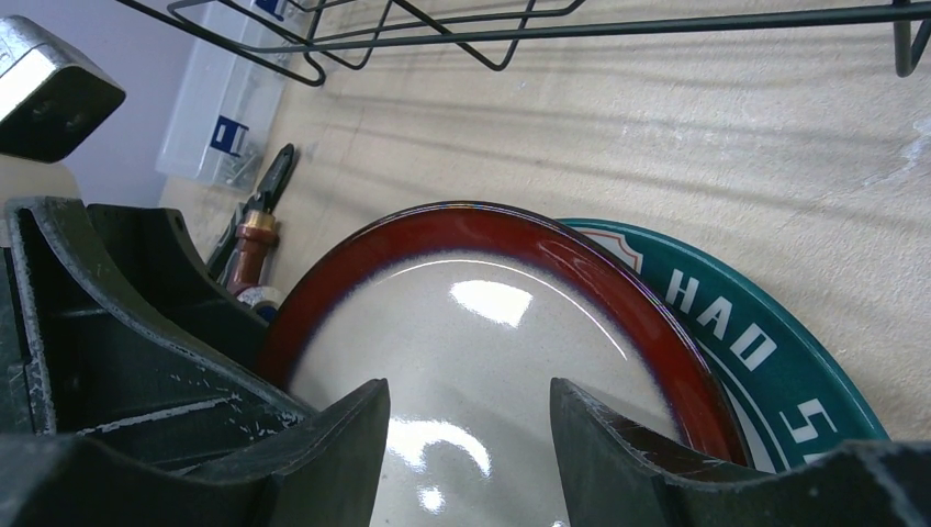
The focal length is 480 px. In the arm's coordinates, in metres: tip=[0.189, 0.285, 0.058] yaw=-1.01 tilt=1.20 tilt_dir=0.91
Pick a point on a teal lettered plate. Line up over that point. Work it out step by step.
Teal lettered plate: pixel (799, 405)
Going straight down, the gripper lands at: (512, 391)
Error right in the image ≈ 0.082 m
Error up in the image ≈ -0.009 m
Image right, in the arm's axes = (cos(yaw), sin(yaw)) = (cos(-1.01), sin(-1.01)) = (0.532, -0.847)
Image up, in the arm's axes = (-sin(yaw), cos(yaw)) = (0.847, 0.532)
Move = error right × image right + error up × image up = 0.082 × (0.532, -0.847) + (-0.009) × (0.847, 0.532) = (0.036, -0.074) m
Target = tip + move = (0.189, 0.285) + (0.036, -0.074) = (0.225, 0.211) m
Length of the move = √(0.036² + (-0.074)²) = 0.082 m
Lined up to begin with (within 0.02 m)? 0.082 ≥ 0.02, so no
